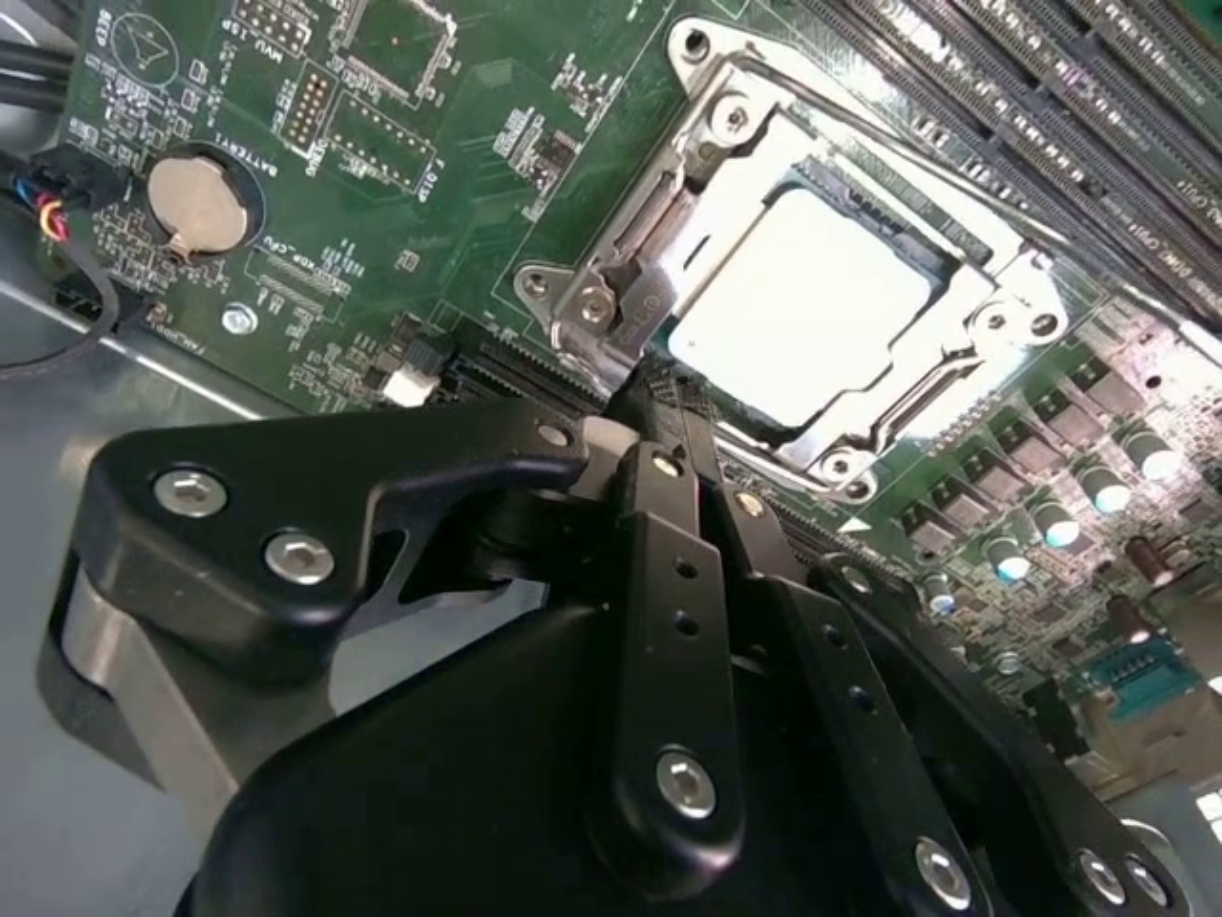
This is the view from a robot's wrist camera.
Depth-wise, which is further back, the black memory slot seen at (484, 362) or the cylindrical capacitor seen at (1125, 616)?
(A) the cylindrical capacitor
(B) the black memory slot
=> (A) the cylindrical capacitor
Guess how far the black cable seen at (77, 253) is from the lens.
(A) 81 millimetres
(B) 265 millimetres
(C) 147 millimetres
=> (C) 147 millimetres
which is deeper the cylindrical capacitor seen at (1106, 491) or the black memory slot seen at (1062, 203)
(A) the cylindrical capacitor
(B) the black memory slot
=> (A) the cylindrical capacitor
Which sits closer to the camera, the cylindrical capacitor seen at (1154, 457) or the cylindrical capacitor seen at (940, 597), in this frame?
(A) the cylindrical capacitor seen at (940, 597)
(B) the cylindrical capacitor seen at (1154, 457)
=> (B) the cylindrical capacitor seen at (1154, 457)
